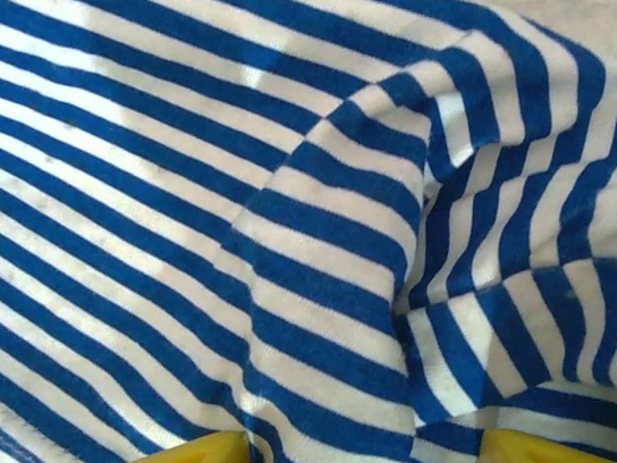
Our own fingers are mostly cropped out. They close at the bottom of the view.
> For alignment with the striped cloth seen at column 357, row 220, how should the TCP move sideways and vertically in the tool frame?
Left: 1 millimeter / up: 38 millimeters.
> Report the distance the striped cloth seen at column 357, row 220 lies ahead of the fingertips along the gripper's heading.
19 millimeters.
